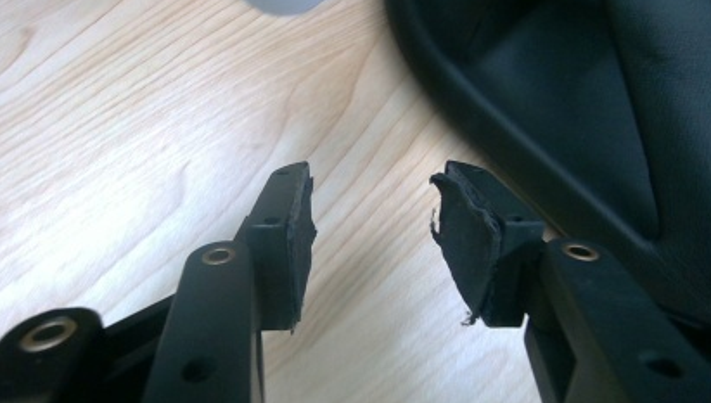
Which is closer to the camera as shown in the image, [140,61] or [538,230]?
[538,230]

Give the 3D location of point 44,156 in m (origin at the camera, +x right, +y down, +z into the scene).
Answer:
(-0.123, -0.018, 0.146)

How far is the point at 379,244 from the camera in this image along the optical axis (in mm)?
144

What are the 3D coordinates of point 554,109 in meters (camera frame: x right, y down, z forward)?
(0.080, -0.037, 0.151)

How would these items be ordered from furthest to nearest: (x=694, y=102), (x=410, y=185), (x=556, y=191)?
(x=410, y=185), (x=556, y=191), (x=694, y=102)

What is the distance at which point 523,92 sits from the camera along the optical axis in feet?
0.504

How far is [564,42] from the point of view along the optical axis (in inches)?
6.51

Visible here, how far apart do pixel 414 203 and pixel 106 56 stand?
146 mm

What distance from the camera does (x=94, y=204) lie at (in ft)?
0.464

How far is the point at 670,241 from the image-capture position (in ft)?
0.384

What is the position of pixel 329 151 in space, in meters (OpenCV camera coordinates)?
(-0.011, -0.021, 0.154)

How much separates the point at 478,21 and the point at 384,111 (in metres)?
0.055

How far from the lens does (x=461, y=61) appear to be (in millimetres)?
152

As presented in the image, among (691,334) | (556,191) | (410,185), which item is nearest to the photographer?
(691,334)

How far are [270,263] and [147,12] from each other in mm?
152

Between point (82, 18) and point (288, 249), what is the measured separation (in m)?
0.165

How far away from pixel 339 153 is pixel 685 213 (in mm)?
116

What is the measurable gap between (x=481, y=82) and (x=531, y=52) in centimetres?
3.5

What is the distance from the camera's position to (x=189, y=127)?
0.501ft

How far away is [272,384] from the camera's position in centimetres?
12.8

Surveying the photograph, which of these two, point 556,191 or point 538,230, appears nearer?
point 538,230

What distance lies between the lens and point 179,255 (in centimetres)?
13.8

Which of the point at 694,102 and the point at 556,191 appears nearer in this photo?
the point at 694,102
